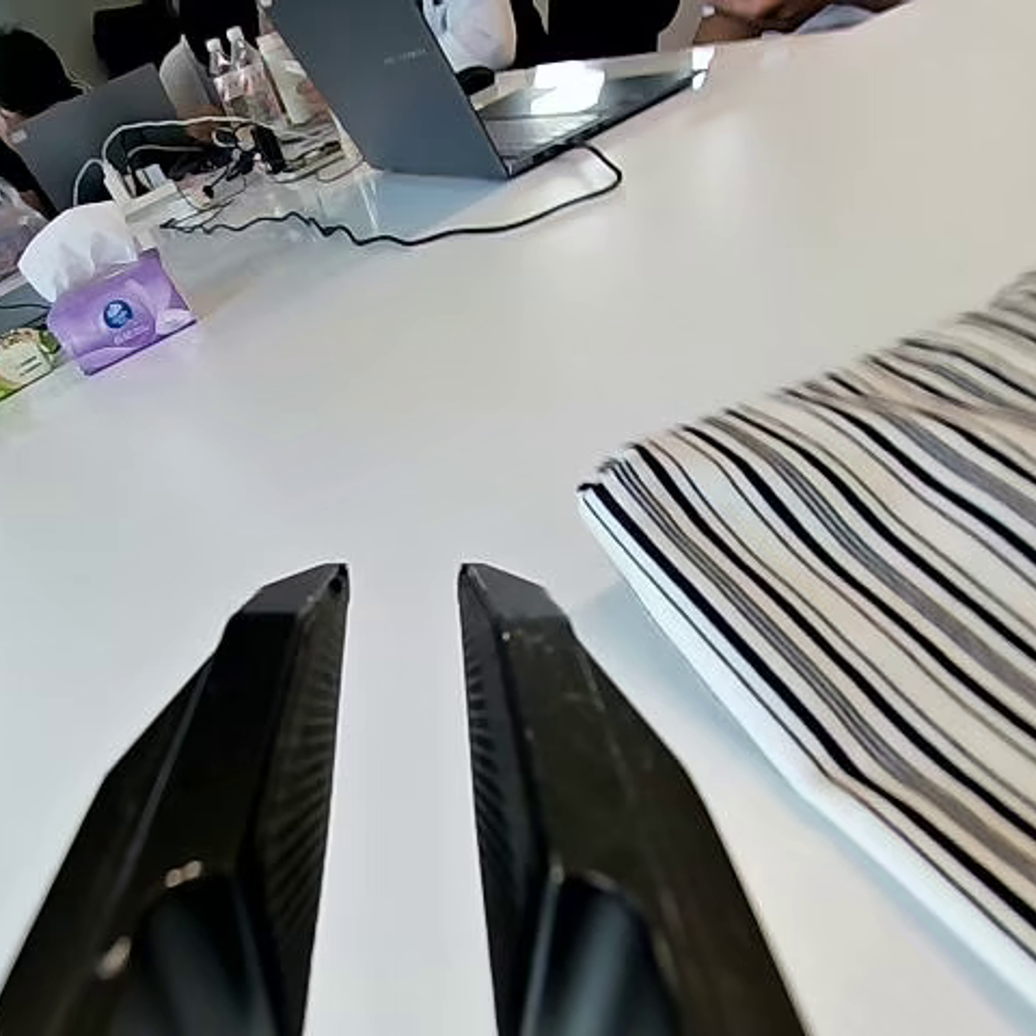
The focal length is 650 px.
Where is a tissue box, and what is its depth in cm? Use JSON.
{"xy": [132, 307], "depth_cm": 58.1}
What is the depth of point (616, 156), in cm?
52.6
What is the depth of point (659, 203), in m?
0.42
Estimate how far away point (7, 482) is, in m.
0.46
